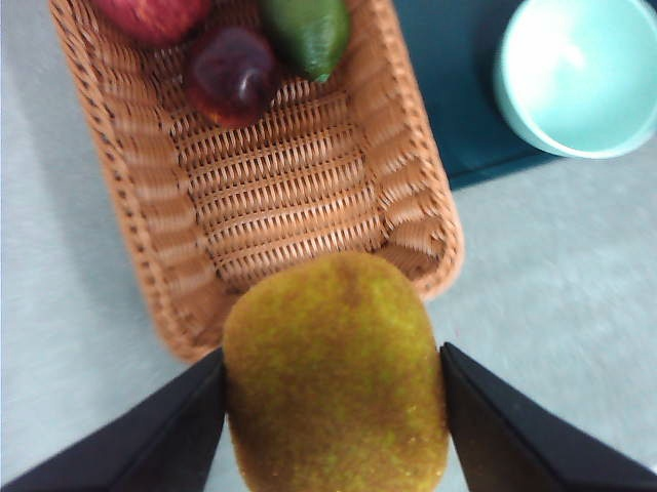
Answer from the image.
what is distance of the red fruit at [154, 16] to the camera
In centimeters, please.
27.7
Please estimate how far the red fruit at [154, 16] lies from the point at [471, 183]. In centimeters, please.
24.4
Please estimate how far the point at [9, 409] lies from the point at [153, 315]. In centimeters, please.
14.6
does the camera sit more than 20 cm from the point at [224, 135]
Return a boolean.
True
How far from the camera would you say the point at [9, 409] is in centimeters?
32.4
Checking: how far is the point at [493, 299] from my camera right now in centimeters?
36.3
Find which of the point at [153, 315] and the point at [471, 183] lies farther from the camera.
point at [471, 183]
